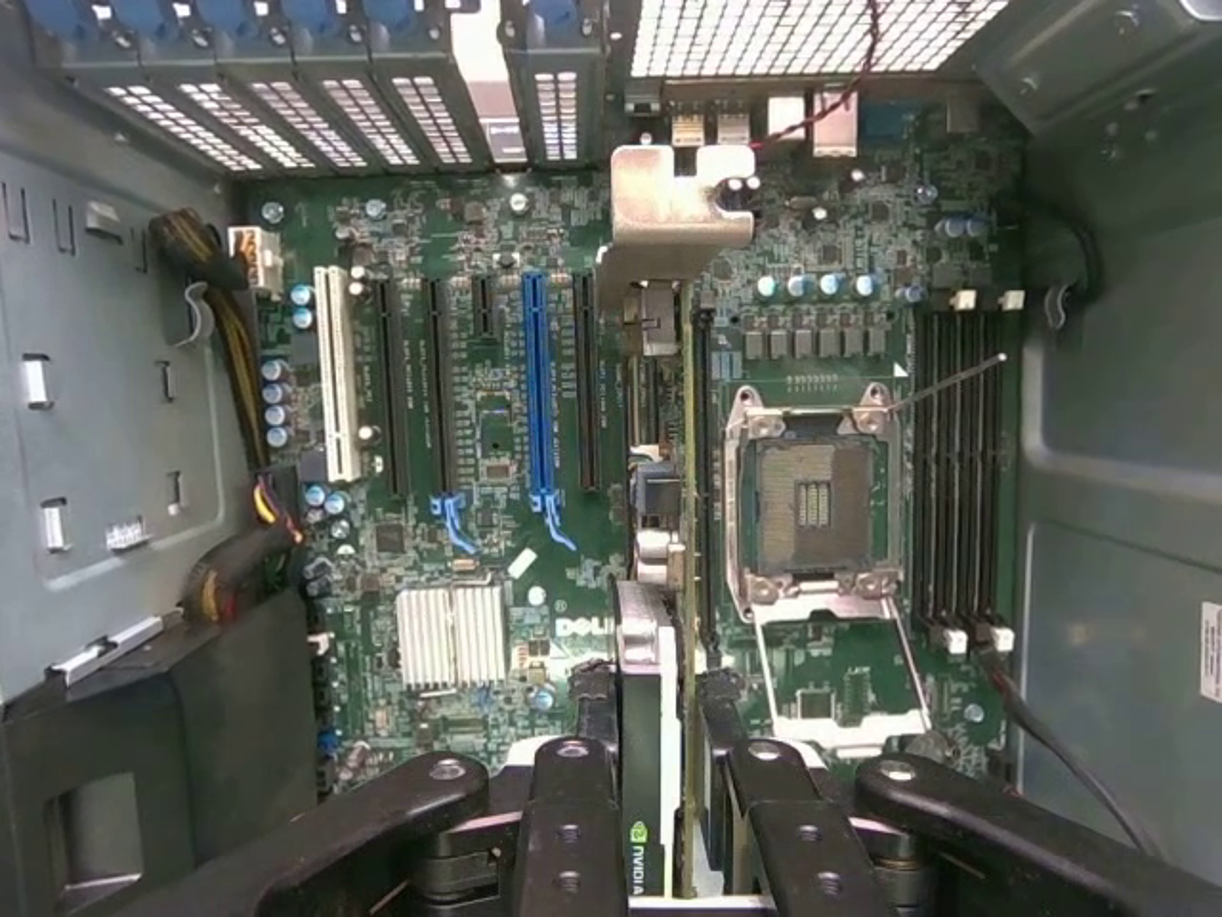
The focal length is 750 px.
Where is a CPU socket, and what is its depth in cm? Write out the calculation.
Position in the image: (812, 478)
Endpoints: (811, 407), (811, 614)
Span in the image = 614 - 407 = 207 px
Real span ≈ 8.7 cm
Distance = focal length · real span / span in the image = 750 · 8.7 / 207 = 31.5 cm
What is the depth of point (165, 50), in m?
0.194
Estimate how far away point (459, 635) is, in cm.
31.7
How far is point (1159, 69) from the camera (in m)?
0.208
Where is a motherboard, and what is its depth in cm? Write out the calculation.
Position in the image: (489, 453)
Endpoints: (278, 456), (1013, 436)
Span in the image = √((1013 - 278)² + (456 - 436)²) = 735 px
Real span ≈ 31.2 cm
Distance = focal length · real span / span in the image = 750 · 31.2 / 735 = 31.8 cm
